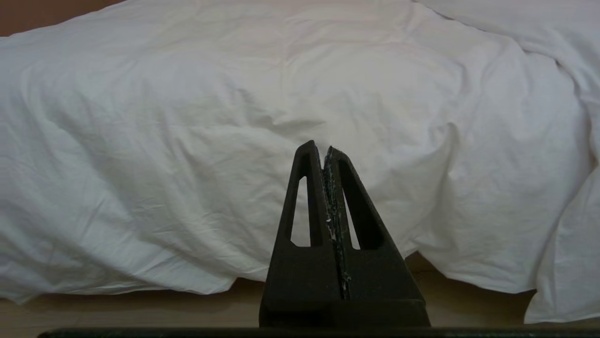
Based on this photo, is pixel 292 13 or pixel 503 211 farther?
pixel 292 13

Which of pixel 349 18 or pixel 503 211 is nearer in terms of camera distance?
pixel 503 211

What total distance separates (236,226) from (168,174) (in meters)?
0.15

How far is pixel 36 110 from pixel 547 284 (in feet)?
3.15

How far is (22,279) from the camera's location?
23.46 inches

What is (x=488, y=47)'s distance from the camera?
1.955 ft

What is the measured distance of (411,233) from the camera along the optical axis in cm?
58.5

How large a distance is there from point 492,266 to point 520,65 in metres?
0.38

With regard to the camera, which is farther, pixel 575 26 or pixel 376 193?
pixel 575 26

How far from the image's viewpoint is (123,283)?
608mm

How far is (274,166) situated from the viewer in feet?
1.69

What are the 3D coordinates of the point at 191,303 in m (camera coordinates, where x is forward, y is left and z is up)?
(0.810, 0.299, -0.359)

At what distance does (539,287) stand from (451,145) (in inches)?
13.45

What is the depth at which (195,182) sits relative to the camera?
1.706ft

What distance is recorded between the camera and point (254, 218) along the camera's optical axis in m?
0.54

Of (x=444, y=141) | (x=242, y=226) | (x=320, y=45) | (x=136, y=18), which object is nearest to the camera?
(x=444, y=141)

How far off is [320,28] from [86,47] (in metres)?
0.53

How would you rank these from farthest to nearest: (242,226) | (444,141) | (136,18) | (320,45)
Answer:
(136,18), (320,45), (242,226), (444,141)

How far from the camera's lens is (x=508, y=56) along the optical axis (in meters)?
0.57

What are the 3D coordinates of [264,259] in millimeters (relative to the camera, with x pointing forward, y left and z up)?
(586, 74, -173)

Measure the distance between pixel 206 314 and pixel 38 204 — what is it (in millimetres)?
463

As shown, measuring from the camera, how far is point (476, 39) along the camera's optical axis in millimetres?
662

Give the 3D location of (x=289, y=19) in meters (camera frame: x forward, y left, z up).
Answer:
(0.862, 0.037, 0.427)
